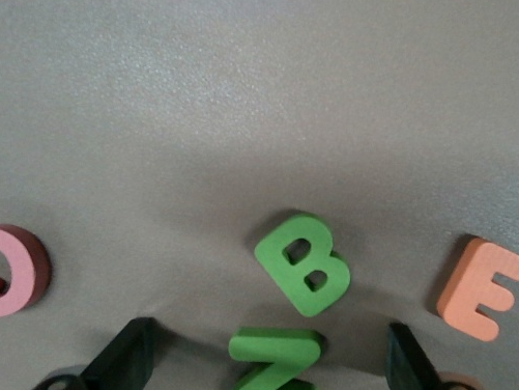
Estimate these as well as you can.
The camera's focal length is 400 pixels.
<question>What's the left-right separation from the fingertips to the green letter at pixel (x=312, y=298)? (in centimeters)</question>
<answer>right: 1.6</answer>
